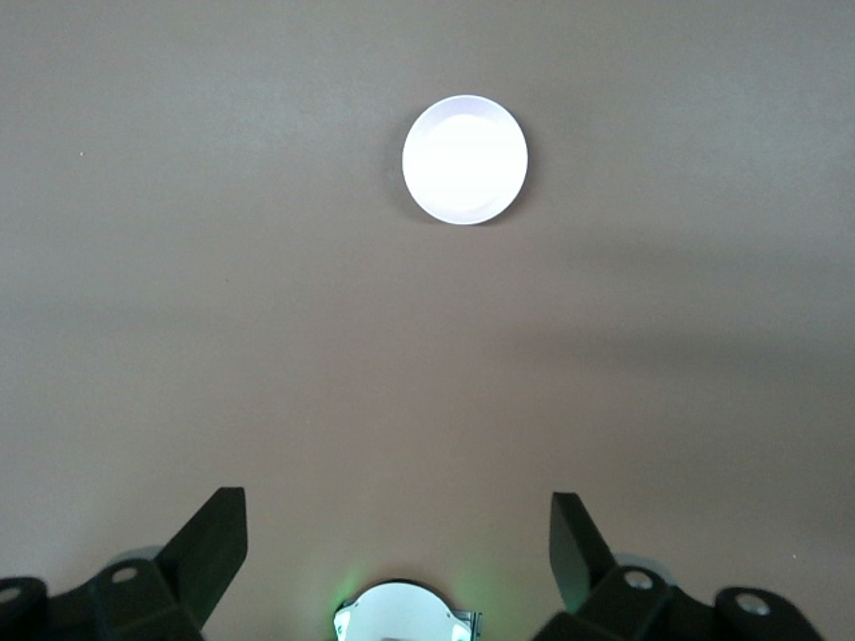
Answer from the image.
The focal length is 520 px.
jaw tips to the white bowl at (464, 160) forward along the approach axis: 38.8 centimetres
the white bowl at (464, 160) lateral offset from jaws: 4.3 centimetres to the right
the white bowl at (464, 160) vertical offset from gripper line, gripper frame: 20.0 centimetres up
